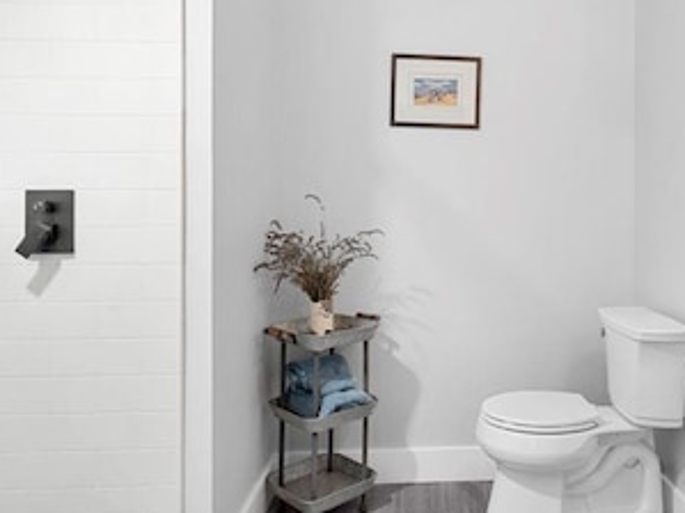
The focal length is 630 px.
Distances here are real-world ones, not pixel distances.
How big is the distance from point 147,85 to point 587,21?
1.76 meters

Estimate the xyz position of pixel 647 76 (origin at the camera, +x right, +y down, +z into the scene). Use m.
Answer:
(1.24, -0.73, 2.33)

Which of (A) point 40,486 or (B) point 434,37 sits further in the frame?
(B) point 434,37

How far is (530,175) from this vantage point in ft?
8.32

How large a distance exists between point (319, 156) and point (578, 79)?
1.14 m

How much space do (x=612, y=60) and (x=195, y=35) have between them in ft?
5.56

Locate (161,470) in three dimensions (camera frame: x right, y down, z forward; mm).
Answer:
(-476, 582, 1906)

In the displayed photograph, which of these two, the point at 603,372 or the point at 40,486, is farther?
the point at 603,372

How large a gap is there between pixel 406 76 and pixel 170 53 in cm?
106

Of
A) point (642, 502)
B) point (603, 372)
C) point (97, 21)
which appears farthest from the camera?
point (603, 372)

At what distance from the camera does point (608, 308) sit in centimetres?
243

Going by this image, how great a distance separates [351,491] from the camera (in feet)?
7.72

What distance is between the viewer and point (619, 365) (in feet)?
6.97

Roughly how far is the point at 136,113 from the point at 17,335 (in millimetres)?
676

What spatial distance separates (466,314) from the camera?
261cm

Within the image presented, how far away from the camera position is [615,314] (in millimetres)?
2196

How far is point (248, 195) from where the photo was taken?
223 cm

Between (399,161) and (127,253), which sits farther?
(399,161)

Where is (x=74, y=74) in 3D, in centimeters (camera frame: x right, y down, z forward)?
(-71, -50, 183)

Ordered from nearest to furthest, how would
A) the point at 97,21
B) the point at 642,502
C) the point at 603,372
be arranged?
the point at 97,21 → the point at 642,502 → the point at 603,372

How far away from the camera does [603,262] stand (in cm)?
254

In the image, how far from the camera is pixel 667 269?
2198mm

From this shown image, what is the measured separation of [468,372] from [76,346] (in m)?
1.47
